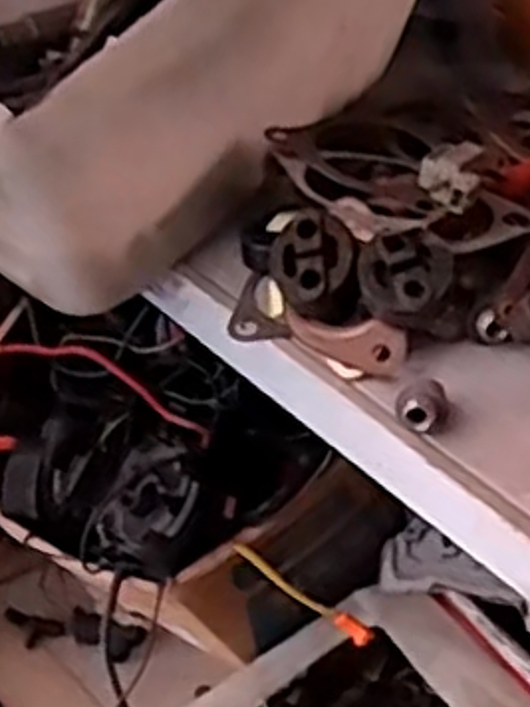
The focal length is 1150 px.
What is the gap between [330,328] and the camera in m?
0.69

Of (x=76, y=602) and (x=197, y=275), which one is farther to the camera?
(x=76, y=602)

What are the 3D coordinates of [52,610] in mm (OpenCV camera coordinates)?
(-203, 245, 1084)

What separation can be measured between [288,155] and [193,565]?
29.7cm

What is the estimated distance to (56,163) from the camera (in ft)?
2.13

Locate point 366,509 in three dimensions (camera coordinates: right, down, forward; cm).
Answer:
(8.0, 12.3, 90.0)

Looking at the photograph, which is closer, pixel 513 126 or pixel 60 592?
pixel 513 126

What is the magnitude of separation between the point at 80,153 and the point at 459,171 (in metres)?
0.21

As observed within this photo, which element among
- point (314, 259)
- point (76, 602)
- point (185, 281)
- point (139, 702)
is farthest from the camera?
point (76, 602)

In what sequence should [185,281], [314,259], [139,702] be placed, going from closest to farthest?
[314,259], [185,281], [139,702]

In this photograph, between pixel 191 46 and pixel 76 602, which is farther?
pixel 76 602

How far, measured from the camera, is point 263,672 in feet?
3.00

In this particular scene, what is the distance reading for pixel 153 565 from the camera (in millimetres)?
815

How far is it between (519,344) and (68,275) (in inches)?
10.72

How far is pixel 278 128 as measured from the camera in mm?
746

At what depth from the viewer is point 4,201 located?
2.252 ft

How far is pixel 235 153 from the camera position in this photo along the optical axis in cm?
72.7

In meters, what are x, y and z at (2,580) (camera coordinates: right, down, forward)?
(-0.256, 0.222, 1.116)

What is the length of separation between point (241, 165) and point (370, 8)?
0.14 m

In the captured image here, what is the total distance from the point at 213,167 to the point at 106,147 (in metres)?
0.09

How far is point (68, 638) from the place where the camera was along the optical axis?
105.8cm

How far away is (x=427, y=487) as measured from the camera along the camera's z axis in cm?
60.8

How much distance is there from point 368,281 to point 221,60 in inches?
6.06
